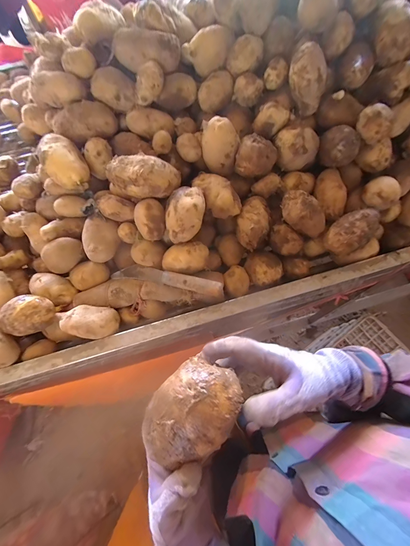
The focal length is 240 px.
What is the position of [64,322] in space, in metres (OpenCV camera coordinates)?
(-0.222, 0.079, 0.382)

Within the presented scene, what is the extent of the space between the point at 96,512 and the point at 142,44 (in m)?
1.336

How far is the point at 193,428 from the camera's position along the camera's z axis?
208 millimetres

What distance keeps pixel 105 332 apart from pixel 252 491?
0.352m

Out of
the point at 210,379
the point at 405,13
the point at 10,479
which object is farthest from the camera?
the point at 10,479

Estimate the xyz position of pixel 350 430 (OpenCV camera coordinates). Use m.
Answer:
(0.171, 0.184, 0.283)

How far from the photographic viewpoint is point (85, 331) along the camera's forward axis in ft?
1.262

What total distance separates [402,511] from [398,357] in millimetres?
169

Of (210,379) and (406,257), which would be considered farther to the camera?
(406,257)

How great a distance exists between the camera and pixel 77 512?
2.532 feet

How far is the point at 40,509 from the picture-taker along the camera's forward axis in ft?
2.855

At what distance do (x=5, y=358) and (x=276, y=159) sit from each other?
0.552 metres

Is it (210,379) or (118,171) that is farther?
(118,171)

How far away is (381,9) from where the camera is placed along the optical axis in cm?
39.2

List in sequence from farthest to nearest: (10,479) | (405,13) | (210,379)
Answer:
1. (10,479)
2. (405,13)
3. (210,379)

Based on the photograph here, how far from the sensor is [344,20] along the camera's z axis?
39.2 cm

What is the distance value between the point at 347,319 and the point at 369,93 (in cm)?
101.6

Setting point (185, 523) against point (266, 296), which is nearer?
point (185, 523)

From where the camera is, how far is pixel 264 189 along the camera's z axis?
17.33 inches

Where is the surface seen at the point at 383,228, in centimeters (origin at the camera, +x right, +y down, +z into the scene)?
(32.8, -8.1, 44.4)

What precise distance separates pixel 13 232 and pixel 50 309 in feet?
0.635

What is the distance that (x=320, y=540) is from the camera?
191 mm

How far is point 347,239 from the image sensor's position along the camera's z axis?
0.392 m
